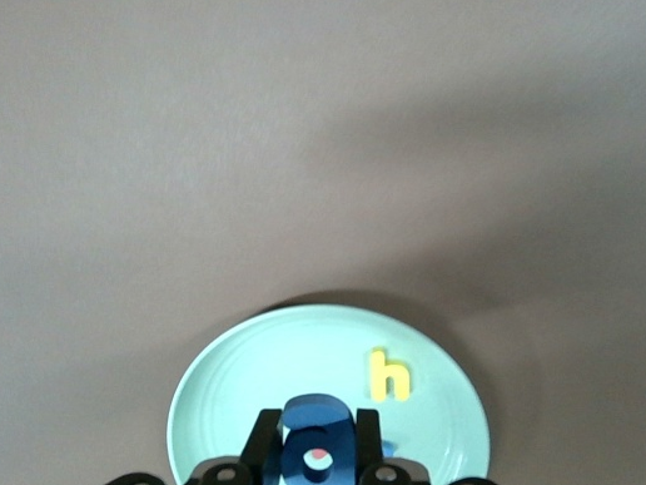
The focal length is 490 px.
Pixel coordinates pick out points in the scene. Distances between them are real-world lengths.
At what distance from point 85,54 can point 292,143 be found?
12.3 centimetres

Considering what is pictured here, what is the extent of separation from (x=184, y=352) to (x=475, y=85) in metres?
0.238

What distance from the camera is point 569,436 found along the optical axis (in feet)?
0.993

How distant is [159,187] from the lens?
0.292m

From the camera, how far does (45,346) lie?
32.5cm

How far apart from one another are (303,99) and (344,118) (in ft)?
0.082

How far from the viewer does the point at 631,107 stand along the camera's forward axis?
0.255 metres

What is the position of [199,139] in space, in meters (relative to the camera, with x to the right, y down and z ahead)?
(-0.070, -0.058, 0.283)

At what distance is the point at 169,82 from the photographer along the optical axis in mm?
278

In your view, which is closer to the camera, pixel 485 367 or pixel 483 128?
pixel 483 128

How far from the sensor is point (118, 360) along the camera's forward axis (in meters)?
0.322

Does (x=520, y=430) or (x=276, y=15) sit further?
(x=520, y=430)

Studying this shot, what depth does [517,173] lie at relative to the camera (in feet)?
0.883

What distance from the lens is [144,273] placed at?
0.306 m

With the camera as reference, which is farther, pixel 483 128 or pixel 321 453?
pixel 483 128

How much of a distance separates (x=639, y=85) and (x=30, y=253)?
0.366 metres

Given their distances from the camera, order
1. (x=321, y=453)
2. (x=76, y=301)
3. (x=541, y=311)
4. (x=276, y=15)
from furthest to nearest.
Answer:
(x=76, y=301) → (x=541, y=311) → (x=276, y=15) → (x=321, y=453)

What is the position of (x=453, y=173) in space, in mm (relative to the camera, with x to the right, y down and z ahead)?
(74, -39, 273)

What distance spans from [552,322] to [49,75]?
32.6cm

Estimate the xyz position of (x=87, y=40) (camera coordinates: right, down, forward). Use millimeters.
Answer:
(-129, -110, 277)

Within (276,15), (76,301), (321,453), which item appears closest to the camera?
(321,453)

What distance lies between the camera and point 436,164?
0.273 m

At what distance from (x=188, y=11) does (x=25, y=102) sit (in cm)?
10.9
